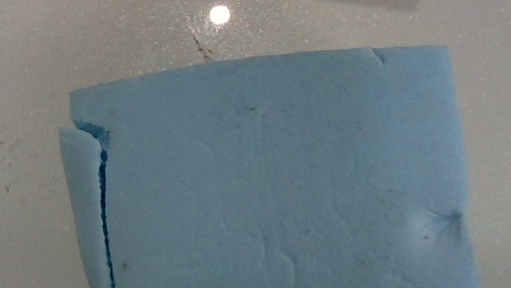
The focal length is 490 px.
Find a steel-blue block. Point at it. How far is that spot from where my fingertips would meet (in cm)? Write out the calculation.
Where the fingertips would meet: pixel (250, 269), depth ≈ 10.0 cm
Steel-blue block: pixel (286, 251), depth ≈ 6.6 cm
Ahead = object depth - fingertip depth = 6.6 - 10.0 = -3.4 cm
Right of the fingertips ≈ 0.2 cm
Down from the fingertips ≈ -1.0 cm
Total distance = sqrt(ahead^2 + right^2 + down^2) = sqrt((-3.4)^2 + 0.2^2 + (-1.0)^2) = 3.5 cm
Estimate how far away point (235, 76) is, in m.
0.070
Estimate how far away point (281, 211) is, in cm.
6.6
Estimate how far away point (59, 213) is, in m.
0.166
